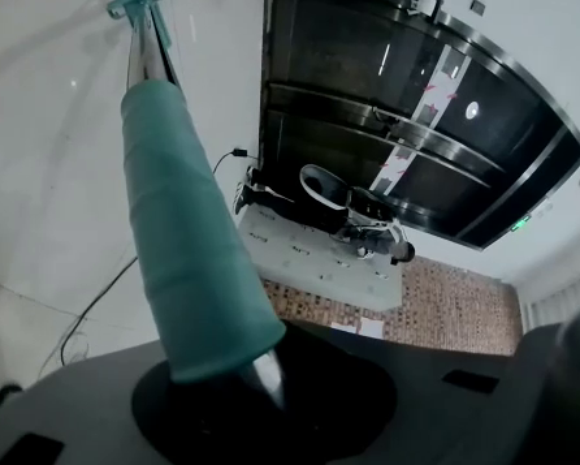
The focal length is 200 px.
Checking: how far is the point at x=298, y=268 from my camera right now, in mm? 1807 mm
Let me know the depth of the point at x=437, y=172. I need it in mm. 1572 mm
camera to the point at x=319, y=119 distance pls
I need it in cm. 141.0 cm
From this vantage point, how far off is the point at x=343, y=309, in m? 1.950 m
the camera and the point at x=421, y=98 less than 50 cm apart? No
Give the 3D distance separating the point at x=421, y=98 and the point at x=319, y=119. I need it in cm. 78.0 cm
